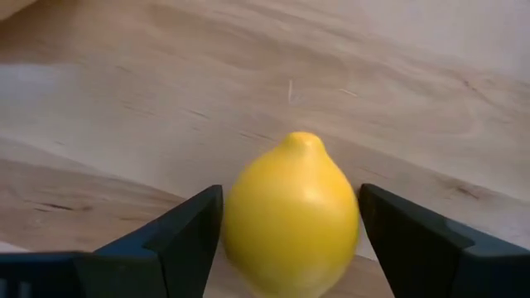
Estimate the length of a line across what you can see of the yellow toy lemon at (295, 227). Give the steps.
True size ≈ 5.2 cm
Opposite edges: (249, 166), (336, 280)
Apparent size = √((336 − 249)² + (280 − 166)²) = 143 px
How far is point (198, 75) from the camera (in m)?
0.107
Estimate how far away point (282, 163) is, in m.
0.097
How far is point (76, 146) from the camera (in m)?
0.111
